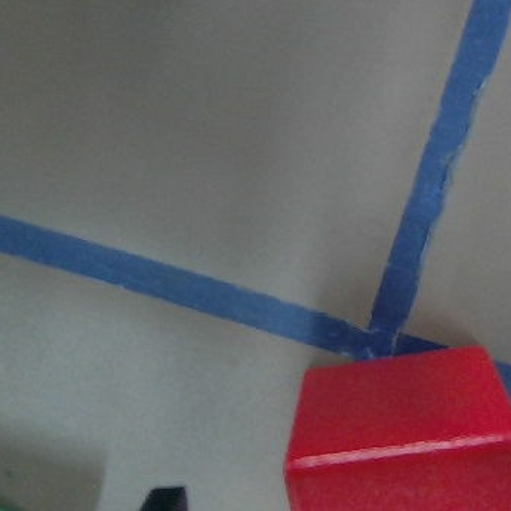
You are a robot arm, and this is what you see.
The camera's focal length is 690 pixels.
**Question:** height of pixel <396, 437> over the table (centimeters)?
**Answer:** 4.4

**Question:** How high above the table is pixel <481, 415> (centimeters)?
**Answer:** 3.9

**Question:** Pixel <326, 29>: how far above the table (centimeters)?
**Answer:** 0.0

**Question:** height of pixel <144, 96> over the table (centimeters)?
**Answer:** 0.0

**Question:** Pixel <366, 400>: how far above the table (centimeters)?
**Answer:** 2.6

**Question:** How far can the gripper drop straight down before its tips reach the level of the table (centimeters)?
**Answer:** 3.2

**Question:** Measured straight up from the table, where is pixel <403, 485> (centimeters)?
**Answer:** 4.9

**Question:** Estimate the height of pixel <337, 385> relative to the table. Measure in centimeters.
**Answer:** 1.7

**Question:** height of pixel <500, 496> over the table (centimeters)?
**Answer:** 4.9

